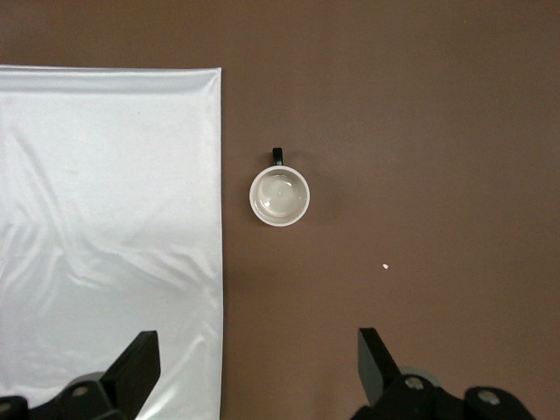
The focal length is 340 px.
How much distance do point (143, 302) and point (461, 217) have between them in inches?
24.07

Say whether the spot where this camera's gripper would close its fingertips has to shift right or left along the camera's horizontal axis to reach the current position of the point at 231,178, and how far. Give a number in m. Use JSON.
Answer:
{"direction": "left", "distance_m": 0.081}

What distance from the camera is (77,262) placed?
2.052ft

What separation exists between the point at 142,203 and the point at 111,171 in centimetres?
8.0

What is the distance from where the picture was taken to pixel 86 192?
2.017 feet

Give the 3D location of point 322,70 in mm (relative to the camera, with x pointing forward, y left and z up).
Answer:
(596, -71, 249)

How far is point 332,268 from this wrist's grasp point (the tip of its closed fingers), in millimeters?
477

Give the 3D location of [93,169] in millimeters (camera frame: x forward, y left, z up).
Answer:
(611, 343, 77)

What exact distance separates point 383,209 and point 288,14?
0.384m

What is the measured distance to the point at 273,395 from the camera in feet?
2.131

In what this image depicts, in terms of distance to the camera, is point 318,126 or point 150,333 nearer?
point 150,333

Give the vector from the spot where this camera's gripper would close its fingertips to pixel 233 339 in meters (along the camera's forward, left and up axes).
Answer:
(0.476, 0.082, -0.184)

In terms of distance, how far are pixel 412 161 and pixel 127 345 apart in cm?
63.3

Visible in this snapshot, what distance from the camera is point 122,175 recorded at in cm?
61.2

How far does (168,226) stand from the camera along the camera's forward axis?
62.0cm

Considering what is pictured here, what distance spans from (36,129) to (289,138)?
45.6 centimetres

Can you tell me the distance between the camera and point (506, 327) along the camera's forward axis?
63.6 cm

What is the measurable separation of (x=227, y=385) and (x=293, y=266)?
26.6cm

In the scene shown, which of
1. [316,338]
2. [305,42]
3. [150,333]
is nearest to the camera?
[150,333]

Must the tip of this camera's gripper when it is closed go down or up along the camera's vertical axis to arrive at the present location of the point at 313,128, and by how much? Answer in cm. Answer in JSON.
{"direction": "up", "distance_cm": 20.9}

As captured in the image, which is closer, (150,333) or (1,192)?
(150,333)

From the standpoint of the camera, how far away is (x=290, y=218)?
0.586m

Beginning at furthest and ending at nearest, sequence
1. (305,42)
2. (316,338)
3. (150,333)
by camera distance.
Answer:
(316,338) → (305,42) → (150,333)

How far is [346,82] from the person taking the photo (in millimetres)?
597

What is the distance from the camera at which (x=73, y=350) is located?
0.641 m

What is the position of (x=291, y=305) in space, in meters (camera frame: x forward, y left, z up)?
(0.634, -0.018, -0.177)
